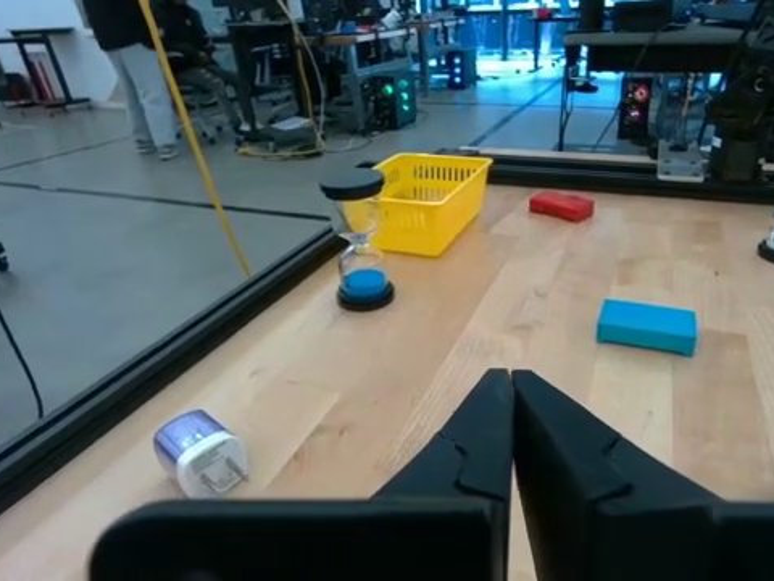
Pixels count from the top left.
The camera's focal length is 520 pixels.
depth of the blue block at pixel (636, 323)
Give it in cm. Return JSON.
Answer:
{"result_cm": 34}
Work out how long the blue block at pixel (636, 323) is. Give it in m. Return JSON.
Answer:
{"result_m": 0.06}
